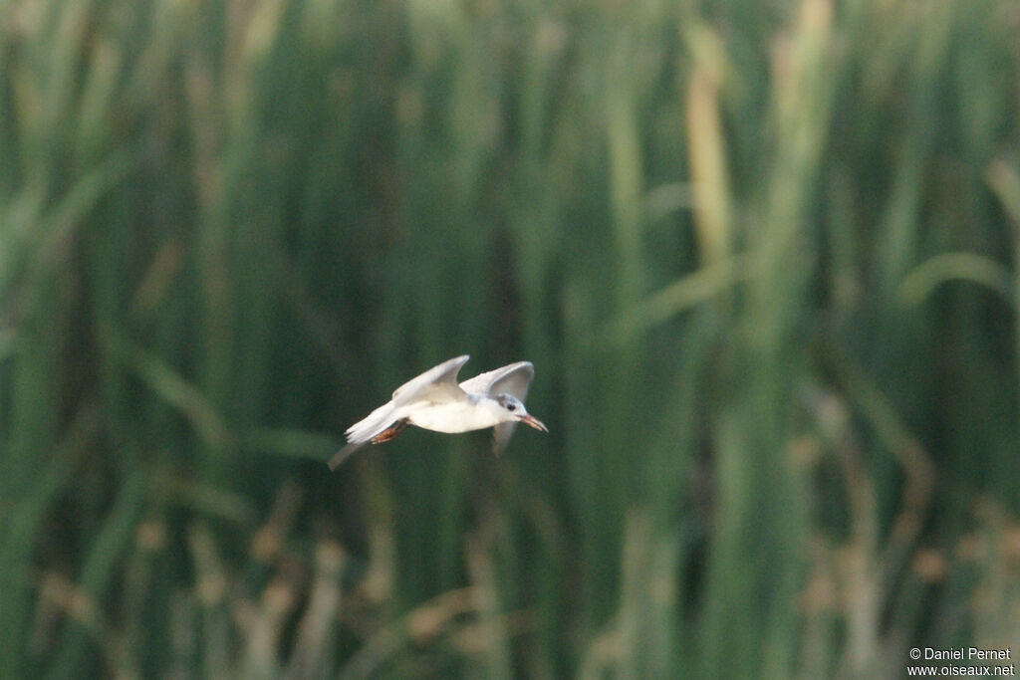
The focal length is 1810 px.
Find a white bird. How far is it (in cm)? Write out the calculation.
Location: (449, 407)
Edges: (347, 429), (530, 382)
Size in pixels = sqrt((530 - 347)^2 + (429 - 382)^2) = 189 px
Actual size: about 23.0 cm
Distance from the camera = focal length * actual size / size in pixels = 1810 * 23.0 / 189 = 220.3 cm
